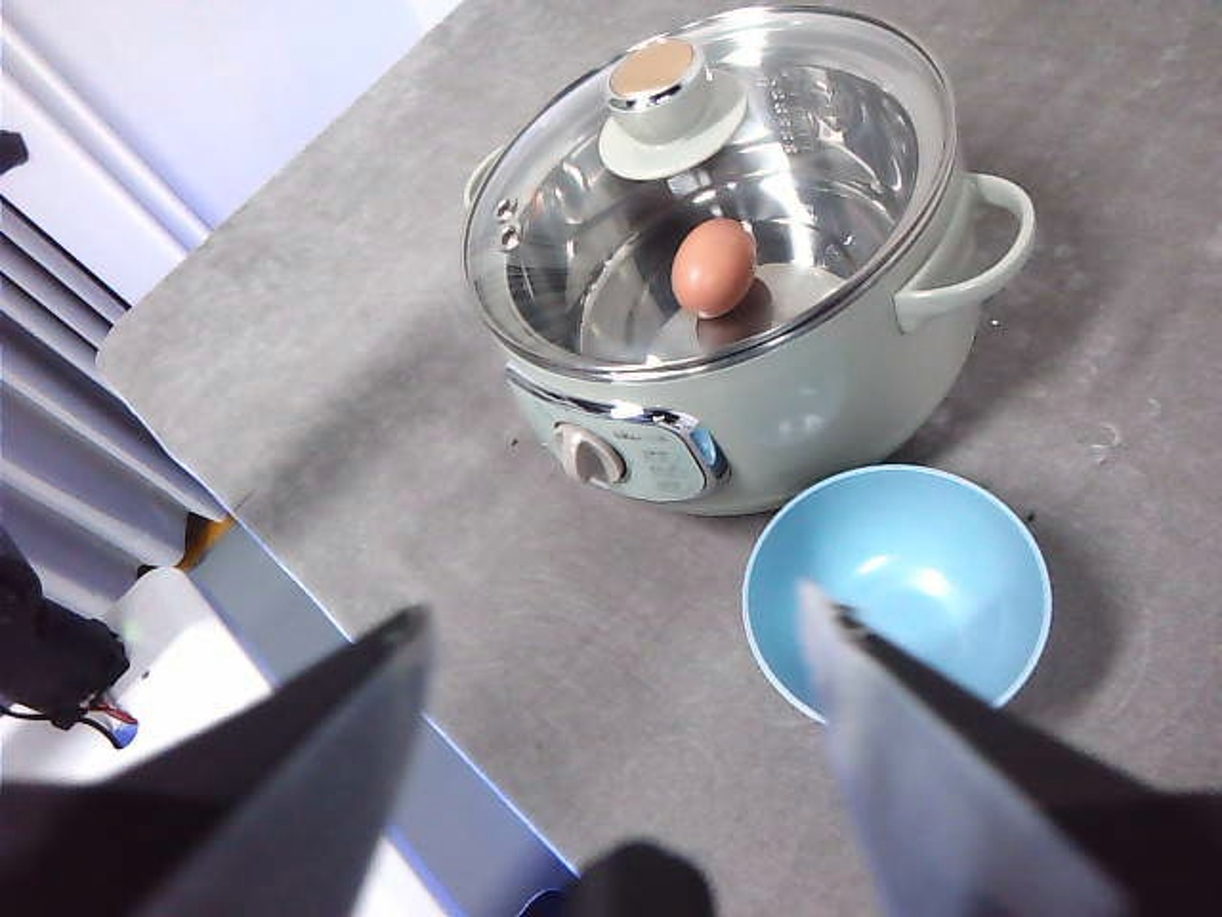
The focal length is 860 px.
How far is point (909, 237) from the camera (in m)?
0.344
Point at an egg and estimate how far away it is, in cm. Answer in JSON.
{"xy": [715, 264], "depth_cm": 44.9}
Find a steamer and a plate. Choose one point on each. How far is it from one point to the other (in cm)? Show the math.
Steamer: pixel (800, 413), depth ≈ 37.2 cm
Plate: pixel (898, 581), depth ≈ 39.9 cm
Offset across the image ≈ 9.2 cm
Depth offset = 39.9 - 37.2 = 2.7 cm
Distance = √(offset across the image² + depth offset²) = √(9.2² + 2.7²) = 9.6 cm
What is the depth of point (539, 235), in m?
0.465
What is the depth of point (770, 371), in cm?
35.0
